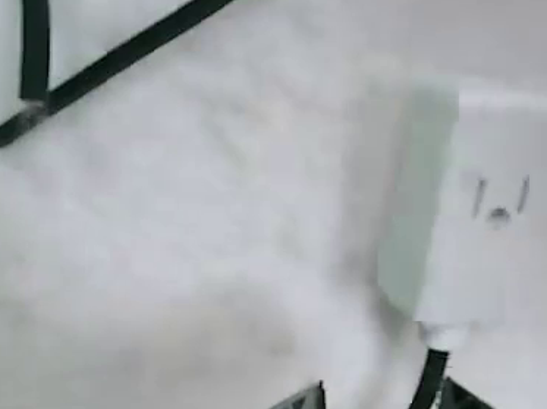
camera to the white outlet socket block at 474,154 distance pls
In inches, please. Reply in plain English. From the viewpoint of this photo, the white outlet socket block at 474,154 is 5.9 inches away.
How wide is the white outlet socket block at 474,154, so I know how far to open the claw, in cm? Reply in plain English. A gripper closing on the white outlet socket block at 474,154 needs an opening of about 3.2 centimeters.
